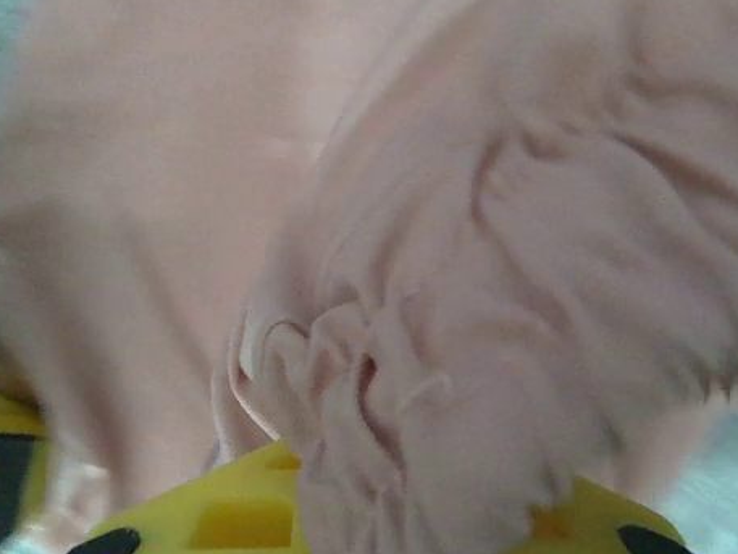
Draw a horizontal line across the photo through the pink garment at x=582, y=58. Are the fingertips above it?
no
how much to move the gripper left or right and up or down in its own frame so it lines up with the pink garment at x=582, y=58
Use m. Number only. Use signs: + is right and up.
(0.069, 0.032)
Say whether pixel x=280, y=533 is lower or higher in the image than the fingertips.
lower
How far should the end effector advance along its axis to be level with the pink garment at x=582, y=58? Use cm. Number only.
13.9
